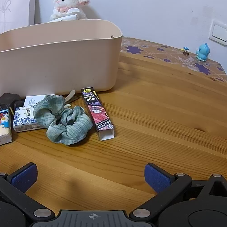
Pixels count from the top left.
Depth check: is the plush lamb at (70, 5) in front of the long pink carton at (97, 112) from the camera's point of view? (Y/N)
N
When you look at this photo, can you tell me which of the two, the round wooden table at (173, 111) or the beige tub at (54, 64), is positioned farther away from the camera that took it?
Farther: the round wooden table
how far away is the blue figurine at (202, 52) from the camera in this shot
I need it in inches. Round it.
I'd estimate 22 inches.
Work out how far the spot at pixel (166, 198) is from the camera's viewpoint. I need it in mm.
Around 68 millimetres.
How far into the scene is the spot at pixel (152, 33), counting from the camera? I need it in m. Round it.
0.64 metres from the camera.
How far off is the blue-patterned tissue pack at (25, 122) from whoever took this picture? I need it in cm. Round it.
Maybe 24 centimetres.
